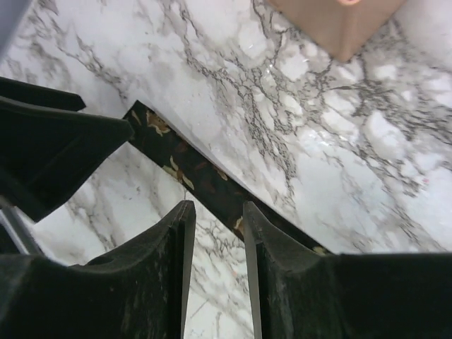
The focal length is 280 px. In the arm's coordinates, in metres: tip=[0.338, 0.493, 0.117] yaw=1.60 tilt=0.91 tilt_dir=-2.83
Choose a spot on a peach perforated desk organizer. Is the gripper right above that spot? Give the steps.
Peach perforated desk organizer: at (340, 25)
Spot straight below the gripper: (261, 192)
Gap right in the picture ≈ 0.064 m
Gap up in the picture ≈ 0.103 m
Picture right, in the arm's axes = (cos(yaw), sin(yaw)) = (cos(1.60), sin(1.60)) = (-0.029, 1.000)
Picture up, in the arm's axes = (-sin(yaw), cos(yaw)) = (-1.000, -0.029)
Move = gap right · picture right + gap up · picture up = 0.064 · (-0.029, 1.000) + 0.103 · (-1.000, -0.029) = (-0.105, 0.061) m
Target = tip + move = (0.338, 0.493) + (-0.105, 0.061) = (0.233, 0.554) m
Distance to move = √((-0.105)² + 0.061²) = 0.121 m
Lined up (within 0.02 m)? 0.121 ≥ 0.02, so no
